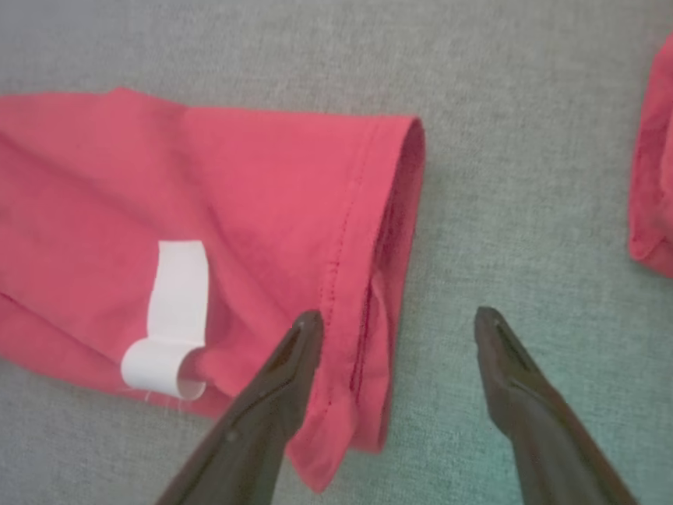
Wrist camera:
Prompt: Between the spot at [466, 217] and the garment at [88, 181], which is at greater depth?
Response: the garment at [88, 181]

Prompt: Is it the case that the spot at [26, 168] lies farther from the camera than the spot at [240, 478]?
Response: yep

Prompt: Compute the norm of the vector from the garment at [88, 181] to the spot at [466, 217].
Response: 14.9 cm

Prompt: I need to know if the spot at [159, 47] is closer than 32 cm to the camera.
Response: yep

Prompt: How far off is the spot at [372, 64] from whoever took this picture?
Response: 17.4 cm

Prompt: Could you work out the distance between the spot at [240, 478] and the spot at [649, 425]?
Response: 13.0 cm

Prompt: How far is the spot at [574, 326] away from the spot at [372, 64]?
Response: 13.6 cm

